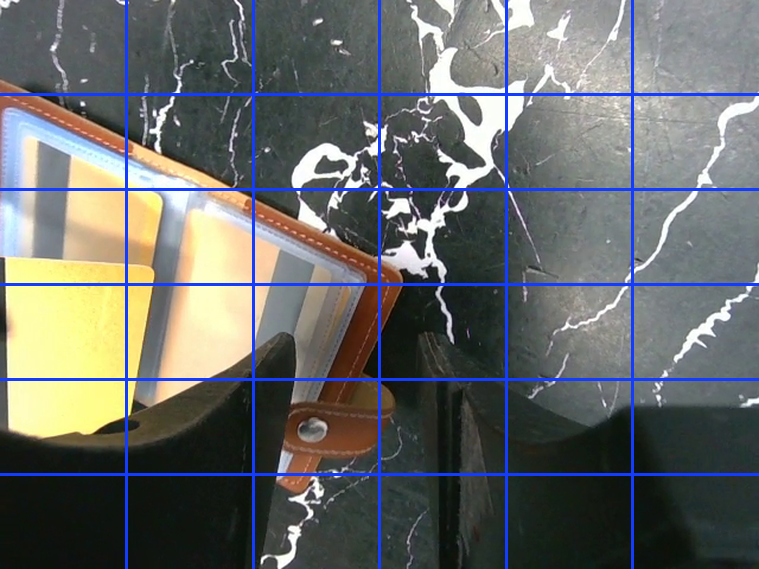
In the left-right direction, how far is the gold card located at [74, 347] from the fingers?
3.3 in left or so.
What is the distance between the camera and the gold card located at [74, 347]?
Around 5.5 in.
